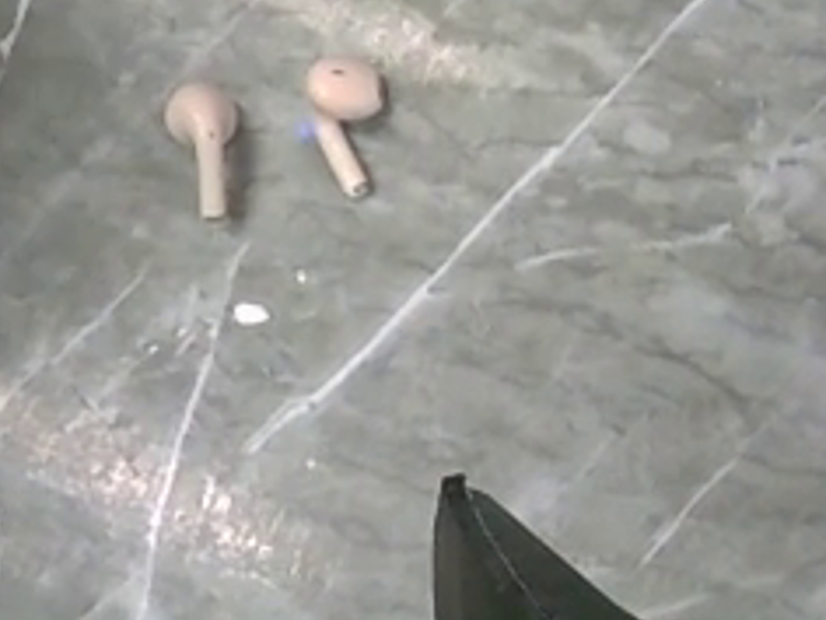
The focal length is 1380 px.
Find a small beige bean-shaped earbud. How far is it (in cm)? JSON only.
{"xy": [344, 89], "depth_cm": 31.2}
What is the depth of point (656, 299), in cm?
30.3
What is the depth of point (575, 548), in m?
0.308
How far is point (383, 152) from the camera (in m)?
0.319
